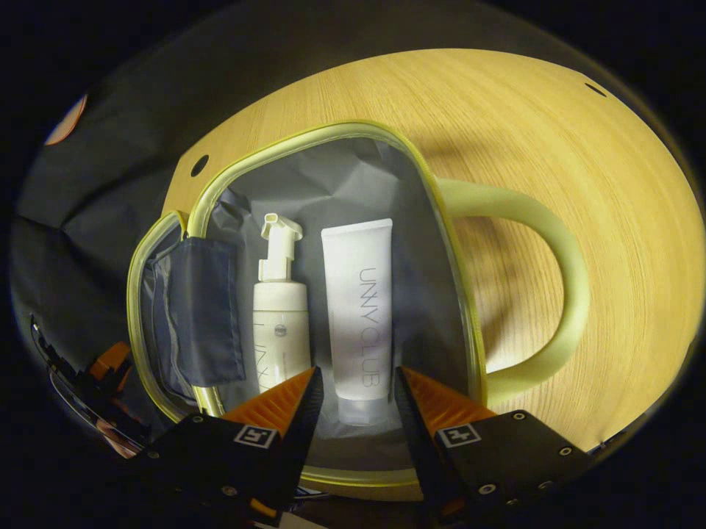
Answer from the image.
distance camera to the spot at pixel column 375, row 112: 0.218 m
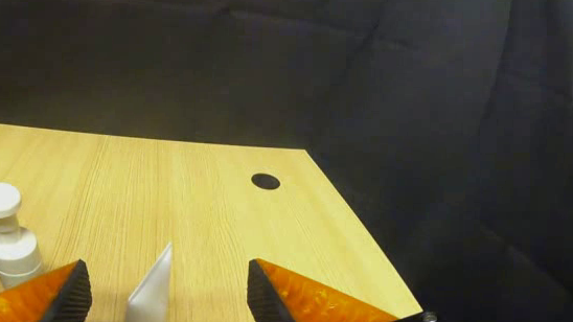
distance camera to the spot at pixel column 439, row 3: 0.587 m
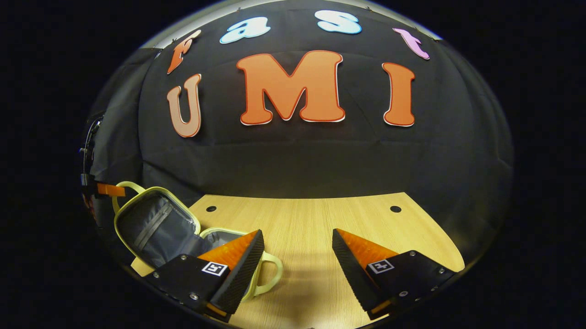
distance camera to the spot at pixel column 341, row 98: 0.402 m
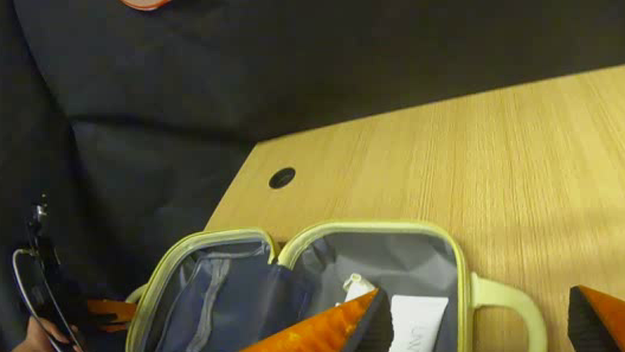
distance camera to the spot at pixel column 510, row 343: 0.265 m
